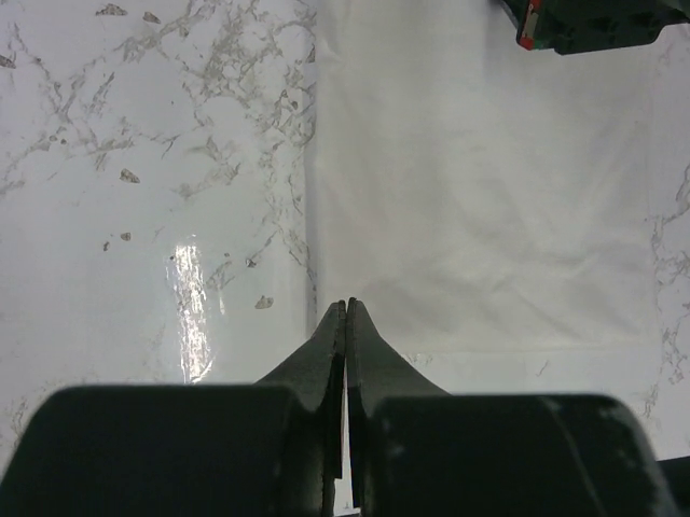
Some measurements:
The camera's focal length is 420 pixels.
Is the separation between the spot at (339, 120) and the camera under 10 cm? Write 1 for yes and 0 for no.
0
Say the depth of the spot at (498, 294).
Roughly 27.7 cm from the viewpoint.
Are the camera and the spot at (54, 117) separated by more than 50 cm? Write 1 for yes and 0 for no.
0
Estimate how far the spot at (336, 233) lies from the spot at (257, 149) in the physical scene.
I get 6.8 cm.
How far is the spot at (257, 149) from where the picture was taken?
The spot at (257, 149) sits about 24.7 cm away.
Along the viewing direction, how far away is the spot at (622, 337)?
29.5 cm, roughly.
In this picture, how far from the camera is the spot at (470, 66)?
About 26.7 cm from the camera.
